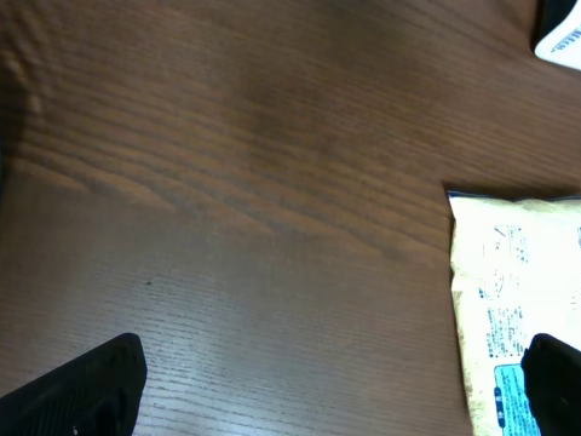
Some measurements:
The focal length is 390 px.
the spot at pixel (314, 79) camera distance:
30.3 cm
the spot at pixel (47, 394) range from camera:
7.0 cm
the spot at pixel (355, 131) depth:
30.6 cm
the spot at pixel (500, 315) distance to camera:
28.7 cm
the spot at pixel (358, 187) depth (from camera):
30.6 cm
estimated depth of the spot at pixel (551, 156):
32.4 cm
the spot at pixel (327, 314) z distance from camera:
30.3 cm
